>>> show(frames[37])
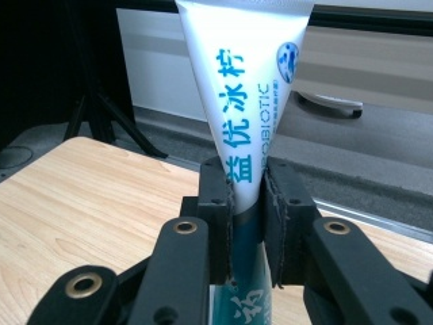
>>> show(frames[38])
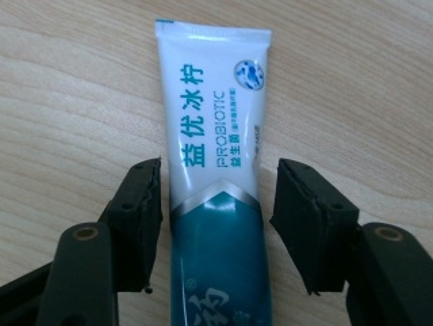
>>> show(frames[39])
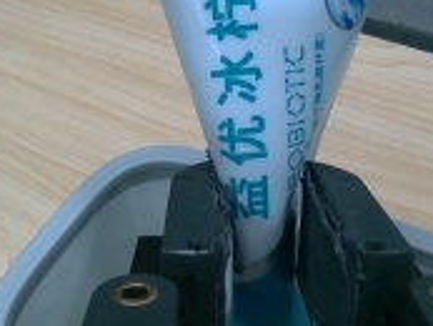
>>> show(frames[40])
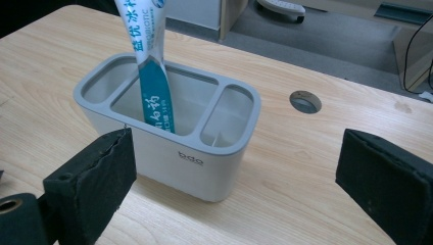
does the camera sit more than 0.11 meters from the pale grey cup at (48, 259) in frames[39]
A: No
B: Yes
B
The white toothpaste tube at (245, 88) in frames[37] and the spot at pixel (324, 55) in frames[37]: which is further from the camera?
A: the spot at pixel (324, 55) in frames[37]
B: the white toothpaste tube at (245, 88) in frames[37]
A
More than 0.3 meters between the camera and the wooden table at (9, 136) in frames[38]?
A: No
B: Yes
A
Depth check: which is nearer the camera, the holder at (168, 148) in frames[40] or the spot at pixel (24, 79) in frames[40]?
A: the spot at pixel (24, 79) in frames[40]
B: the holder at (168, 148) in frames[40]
B
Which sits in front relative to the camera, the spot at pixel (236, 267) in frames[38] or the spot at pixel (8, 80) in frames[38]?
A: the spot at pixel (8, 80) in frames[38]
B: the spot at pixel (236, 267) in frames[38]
B
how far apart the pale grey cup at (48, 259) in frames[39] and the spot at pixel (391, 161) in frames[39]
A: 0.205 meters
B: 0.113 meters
A
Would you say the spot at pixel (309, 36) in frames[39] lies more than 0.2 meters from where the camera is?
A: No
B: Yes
A
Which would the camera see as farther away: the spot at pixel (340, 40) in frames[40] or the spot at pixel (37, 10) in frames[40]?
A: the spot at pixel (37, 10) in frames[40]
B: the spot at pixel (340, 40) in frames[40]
B
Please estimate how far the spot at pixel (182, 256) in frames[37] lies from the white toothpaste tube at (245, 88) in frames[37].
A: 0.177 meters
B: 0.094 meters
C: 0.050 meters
C
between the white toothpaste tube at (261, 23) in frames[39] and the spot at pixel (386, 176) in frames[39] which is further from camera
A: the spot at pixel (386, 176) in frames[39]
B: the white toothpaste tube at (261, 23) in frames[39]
A
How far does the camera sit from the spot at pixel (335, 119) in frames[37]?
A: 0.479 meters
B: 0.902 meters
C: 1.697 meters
C
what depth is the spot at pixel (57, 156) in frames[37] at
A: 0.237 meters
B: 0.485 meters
B
